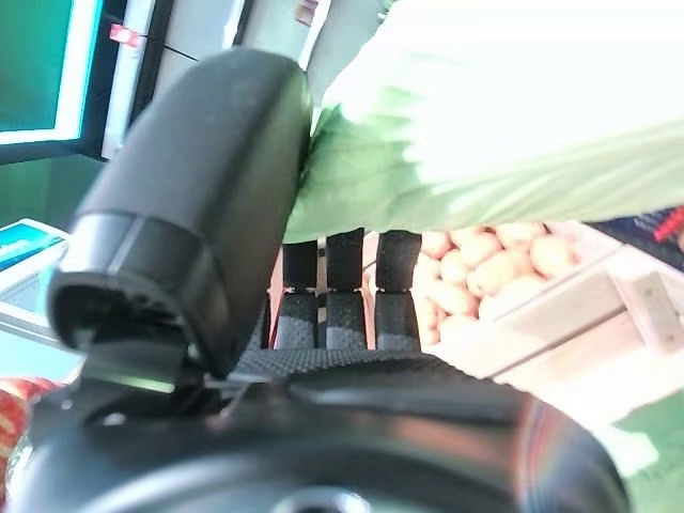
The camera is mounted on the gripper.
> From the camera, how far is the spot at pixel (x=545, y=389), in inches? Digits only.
15.5
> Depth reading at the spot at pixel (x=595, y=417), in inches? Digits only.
13.4
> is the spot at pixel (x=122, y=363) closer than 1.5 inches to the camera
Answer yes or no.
No.
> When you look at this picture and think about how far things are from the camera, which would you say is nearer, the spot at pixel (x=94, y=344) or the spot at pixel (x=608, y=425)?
spot at pixel (x=94, y=344)
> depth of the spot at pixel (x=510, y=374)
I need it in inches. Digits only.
16.0
